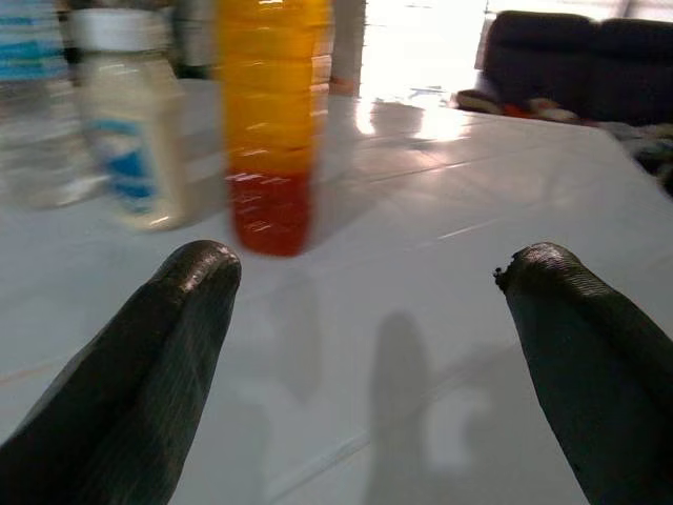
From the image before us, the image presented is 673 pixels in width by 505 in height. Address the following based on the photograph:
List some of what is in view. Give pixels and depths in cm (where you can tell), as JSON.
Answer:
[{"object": "juice bottle", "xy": [271, 115], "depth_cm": 23.4}, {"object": "dark sofa", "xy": [590, 41]}]

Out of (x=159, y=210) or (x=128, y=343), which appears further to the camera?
(x=159, y=210)

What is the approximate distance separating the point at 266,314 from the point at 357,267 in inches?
2.86

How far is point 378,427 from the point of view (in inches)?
6.88

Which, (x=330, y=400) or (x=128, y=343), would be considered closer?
(x=128, y=343)

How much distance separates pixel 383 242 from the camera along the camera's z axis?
0.307 meters

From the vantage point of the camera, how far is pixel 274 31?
0.212m

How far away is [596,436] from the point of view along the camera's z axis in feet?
0.229

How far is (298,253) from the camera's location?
0.932ft

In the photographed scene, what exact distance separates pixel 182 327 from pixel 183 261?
18 millimetres

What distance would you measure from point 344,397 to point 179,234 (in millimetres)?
173

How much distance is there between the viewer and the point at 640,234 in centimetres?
34.9

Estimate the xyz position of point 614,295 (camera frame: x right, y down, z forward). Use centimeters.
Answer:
(4.9, 0.9, 7.5)

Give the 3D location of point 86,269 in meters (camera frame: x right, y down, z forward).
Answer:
(-0.150, 0.014, 0.254)

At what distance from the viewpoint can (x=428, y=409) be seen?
183 millimetres

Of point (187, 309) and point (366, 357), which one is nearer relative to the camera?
point (187, 309)

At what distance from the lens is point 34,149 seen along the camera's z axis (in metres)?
0.296

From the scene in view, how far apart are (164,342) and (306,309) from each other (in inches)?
6.77
